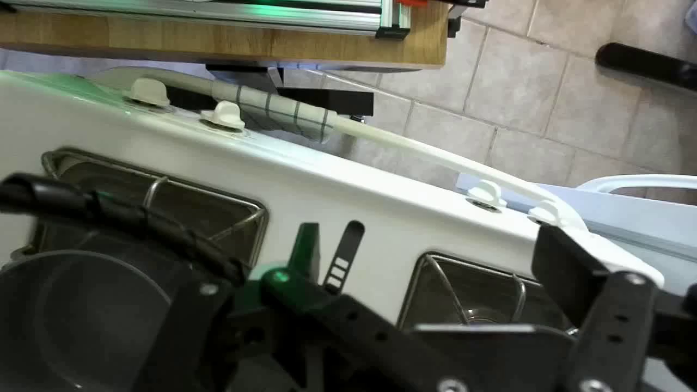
<question>What's the depth to the surface at column 480, row 322? A rough figure will do.</question>
<answer>0.5 m</answer>
<question>What is the direct line distance between the surface at column 499, row 100 and the surface at column 480, row 322?
A) 1.1 m
B) 0.4 m
C) 0.6 m</question>
<answer>A</answer>
<question>Tell me how far into the scene the surface at column 499, row 100 sits, measured from the camera.
A) 1.4 m
B) 2.4 m</question>
<answer>A</answer>
